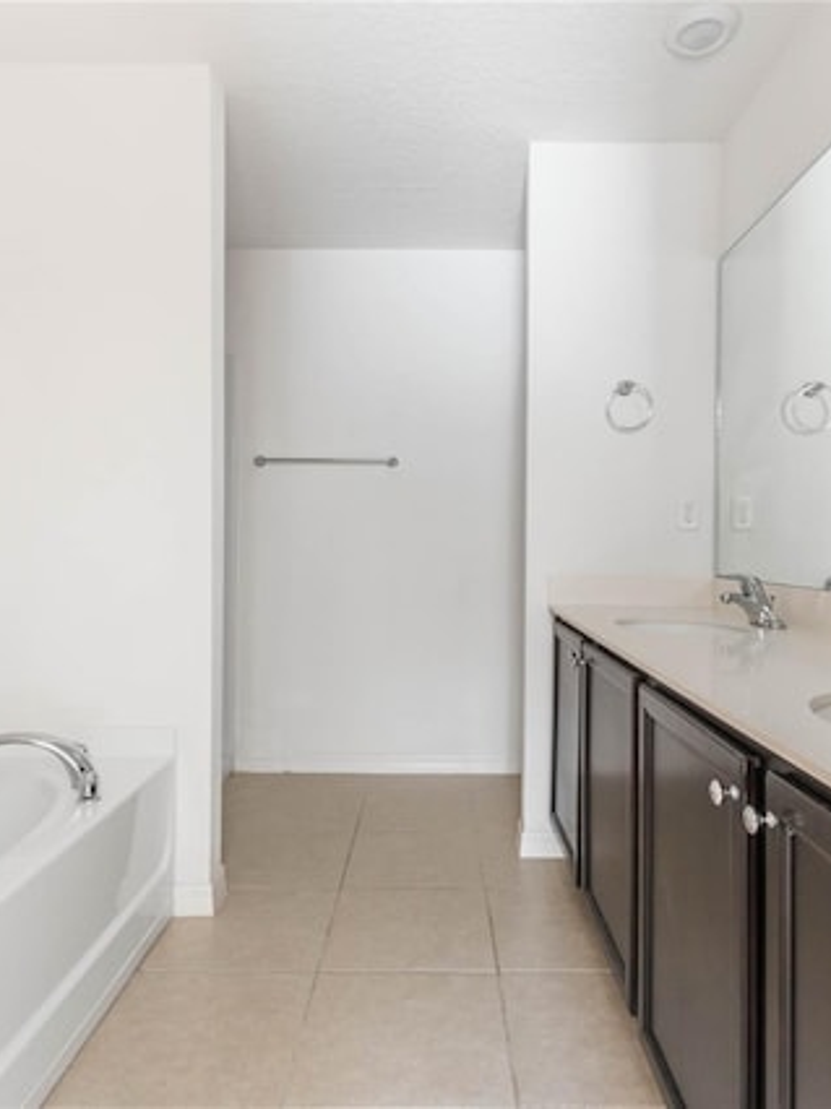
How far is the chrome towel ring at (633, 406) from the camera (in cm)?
237.9
